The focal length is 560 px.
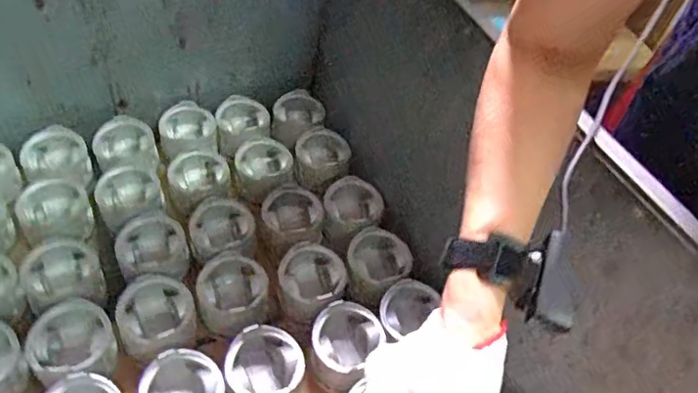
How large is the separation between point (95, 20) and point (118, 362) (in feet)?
1.76

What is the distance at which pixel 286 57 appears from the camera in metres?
1.10

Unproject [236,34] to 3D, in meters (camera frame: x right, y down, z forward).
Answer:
(-0.208, -0.298, 1.023)

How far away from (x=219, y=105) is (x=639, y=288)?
83.7cm

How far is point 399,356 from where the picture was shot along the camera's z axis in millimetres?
421

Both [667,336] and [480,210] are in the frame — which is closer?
[480,210]

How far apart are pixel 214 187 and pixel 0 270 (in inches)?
12.89

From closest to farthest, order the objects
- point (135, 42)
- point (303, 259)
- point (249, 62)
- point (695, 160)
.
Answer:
point (695, 160), point (303, 259), point (135, 42), point (249, 62)

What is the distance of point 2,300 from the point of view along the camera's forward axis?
29.83 inches

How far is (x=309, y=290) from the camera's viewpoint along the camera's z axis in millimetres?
898

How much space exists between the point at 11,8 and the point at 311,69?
523mm

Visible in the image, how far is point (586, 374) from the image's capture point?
0.60 m

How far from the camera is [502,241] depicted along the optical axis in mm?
390

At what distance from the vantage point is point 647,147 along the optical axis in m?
0.50

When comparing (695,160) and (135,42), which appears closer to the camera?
(695,160)

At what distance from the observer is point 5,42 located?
0.86 m

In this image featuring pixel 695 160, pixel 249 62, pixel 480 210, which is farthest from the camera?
pixel 249 62

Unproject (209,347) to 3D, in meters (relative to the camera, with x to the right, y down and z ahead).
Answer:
(-0.211, 0.228, 0.840)

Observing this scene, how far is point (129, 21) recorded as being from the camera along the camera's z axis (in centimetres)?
92.4

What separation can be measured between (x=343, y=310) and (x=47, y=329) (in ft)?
1.29

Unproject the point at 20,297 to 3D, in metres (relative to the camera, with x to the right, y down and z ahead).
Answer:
(-0.455, 0.140, 0.769)

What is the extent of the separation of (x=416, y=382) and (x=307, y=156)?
0.64 meters

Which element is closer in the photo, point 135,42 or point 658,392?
point 658,392
